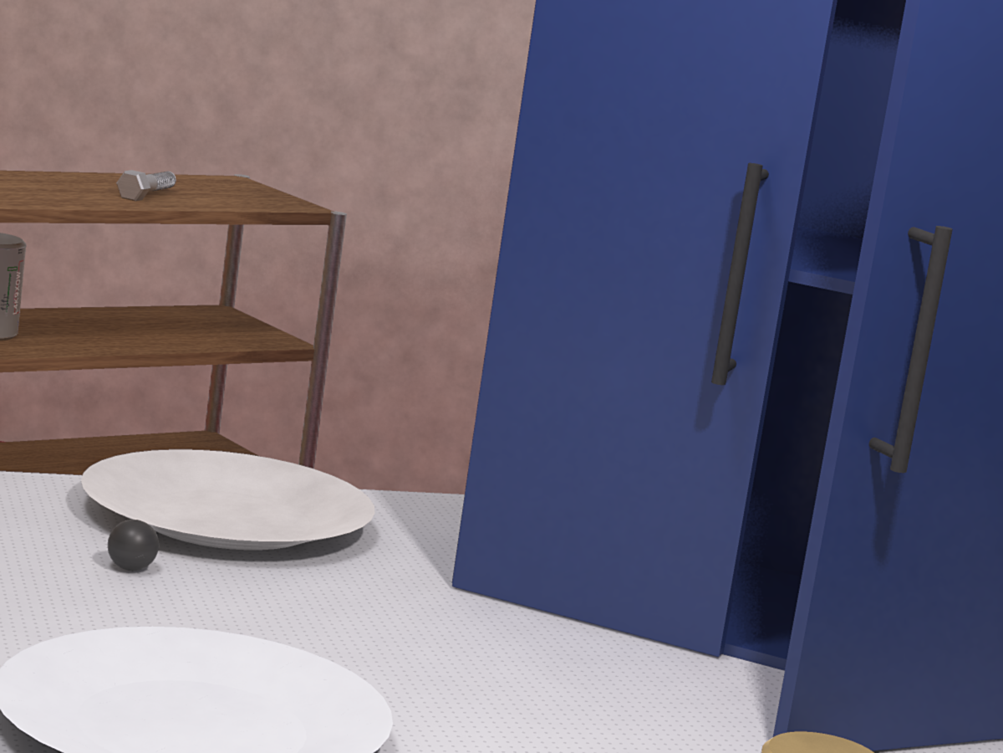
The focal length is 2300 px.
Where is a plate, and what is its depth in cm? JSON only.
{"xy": [227, 498], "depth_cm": 199.5}
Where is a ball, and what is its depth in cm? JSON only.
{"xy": [133, 545], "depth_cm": 176.9}
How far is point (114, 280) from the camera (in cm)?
443.1
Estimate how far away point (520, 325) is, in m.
1.796
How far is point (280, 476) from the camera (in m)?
2.038
